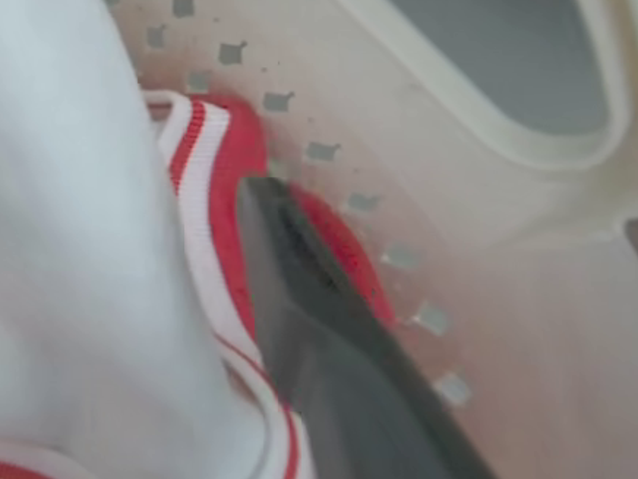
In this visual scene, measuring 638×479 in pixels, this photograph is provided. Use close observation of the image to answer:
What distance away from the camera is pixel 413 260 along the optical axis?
14.4cm

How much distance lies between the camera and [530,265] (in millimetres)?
130

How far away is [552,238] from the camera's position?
12.5 cm

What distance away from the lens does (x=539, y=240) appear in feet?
0.42

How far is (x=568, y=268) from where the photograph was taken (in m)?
0.12

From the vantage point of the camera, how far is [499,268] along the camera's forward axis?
134 mm

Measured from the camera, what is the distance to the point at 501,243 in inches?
5.19

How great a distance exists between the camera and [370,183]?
0.457ft

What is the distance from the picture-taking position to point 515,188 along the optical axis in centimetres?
12.4
